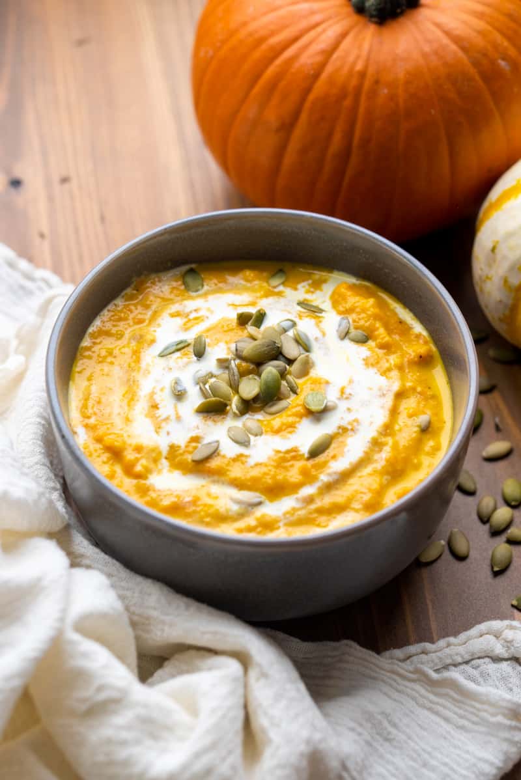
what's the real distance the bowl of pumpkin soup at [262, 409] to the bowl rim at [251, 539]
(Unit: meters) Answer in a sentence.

A string stretched from the bowl of pumpkin soup at [262, 409] to the bowl rim at [251, 539] would measure 0.08 meters.

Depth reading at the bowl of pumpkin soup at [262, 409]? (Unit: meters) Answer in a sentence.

The distance from the camera to the bowl of pumpkin soup at [262, 409] comes out to 0.53 meters.

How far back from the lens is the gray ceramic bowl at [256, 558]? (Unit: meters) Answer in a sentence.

Looking through the camera, the gray ceramic bowl at [256, 558] is about 0.48 meters away.

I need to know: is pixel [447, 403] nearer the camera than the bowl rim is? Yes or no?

No.

